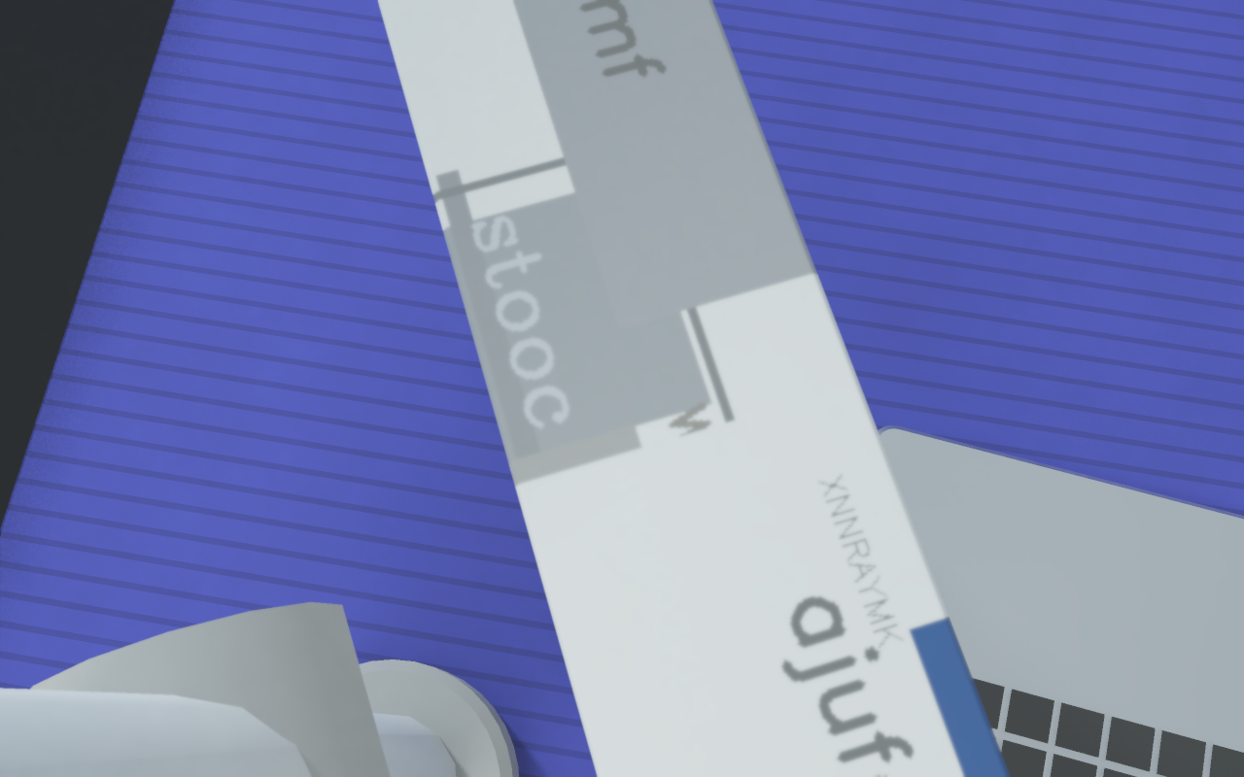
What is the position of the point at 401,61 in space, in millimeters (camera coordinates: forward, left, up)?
(184, 36, 53)

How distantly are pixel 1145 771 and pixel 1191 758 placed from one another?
0.059ft

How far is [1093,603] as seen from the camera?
43.9cm

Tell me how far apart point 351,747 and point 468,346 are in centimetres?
26.6

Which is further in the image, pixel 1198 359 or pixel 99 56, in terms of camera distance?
pixel 99 56

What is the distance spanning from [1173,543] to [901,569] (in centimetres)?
33.8

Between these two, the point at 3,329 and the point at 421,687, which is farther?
the point at 3,329

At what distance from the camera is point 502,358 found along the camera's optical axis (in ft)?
0.555

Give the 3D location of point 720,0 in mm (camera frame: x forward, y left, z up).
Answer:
(533, -46, 182)

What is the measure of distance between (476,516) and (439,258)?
0.378 feet

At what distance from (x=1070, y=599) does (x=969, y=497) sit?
0.054 metres

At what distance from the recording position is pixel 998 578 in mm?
442

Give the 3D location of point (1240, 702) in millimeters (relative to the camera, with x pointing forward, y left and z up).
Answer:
(428, -234, -119)

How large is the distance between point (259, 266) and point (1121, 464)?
37.3 centimetres

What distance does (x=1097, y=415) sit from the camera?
1.554 feet

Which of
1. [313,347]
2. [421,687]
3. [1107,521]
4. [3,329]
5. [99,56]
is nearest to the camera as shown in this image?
[421,687]

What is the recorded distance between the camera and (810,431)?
166 millimetres

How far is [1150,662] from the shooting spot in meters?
0.432

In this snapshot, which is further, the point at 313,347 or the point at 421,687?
the point at 313,347

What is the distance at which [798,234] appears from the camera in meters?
0.175

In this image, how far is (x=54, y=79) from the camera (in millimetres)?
673

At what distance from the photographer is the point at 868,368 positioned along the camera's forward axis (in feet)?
1.573

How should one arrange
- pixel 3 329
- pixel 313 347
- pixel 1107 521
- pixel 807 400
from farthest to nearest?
pixel 3 329
pixel 313 347
pixel 1107 521
pixel 807 400
